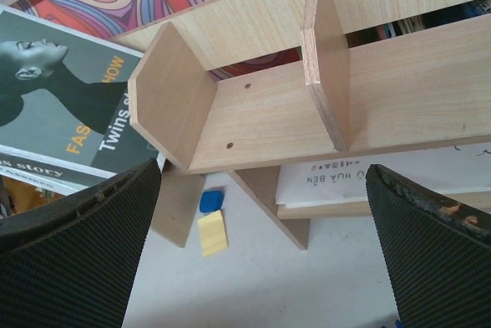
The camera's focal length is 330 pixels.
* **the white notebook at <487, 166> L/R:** right
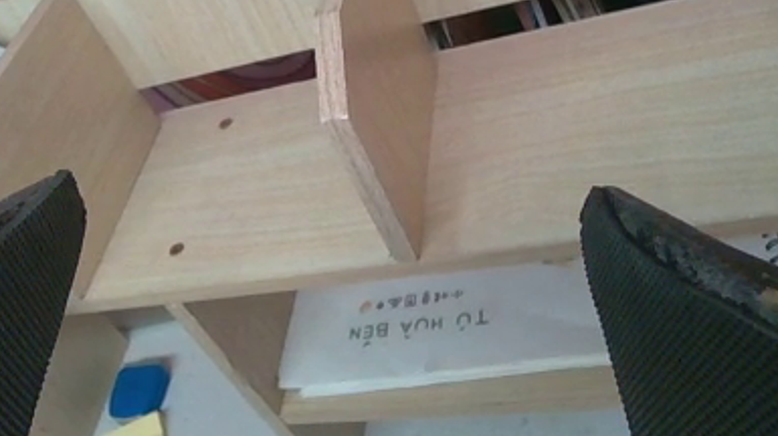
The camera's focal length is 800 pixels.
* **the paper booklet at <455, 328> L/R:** right
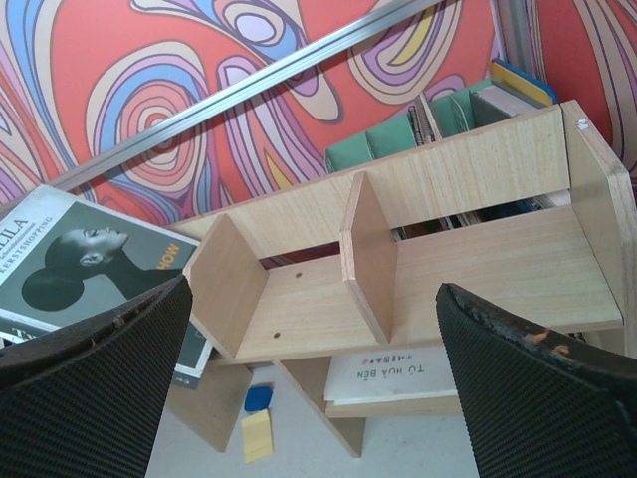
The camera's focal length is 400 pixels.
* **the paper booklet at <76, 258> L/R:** left
